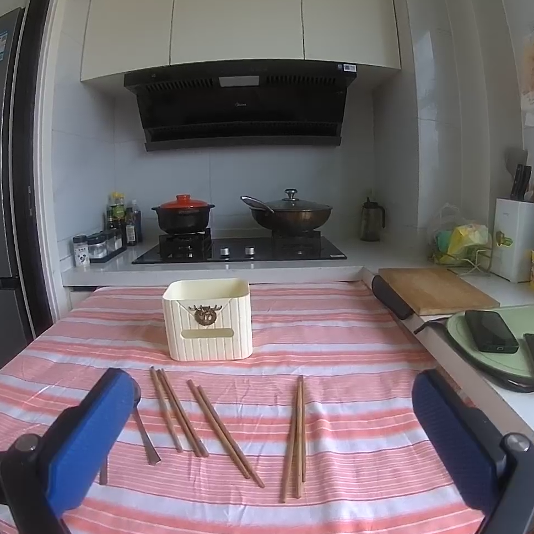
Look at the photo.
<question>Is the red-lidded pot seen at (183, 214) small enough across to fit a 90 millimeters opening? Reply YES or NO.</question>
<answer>NO</answer>
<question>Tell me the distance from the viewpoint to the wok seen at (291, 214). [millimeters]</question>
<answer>1194 millimeters</answer>
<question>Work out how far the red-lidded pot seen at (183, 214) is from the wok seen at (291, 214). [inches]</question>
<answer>16.1 inches</answer>
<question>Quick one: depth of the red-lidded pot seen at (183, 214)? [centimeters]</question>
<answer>123.9 centimeters</answer>
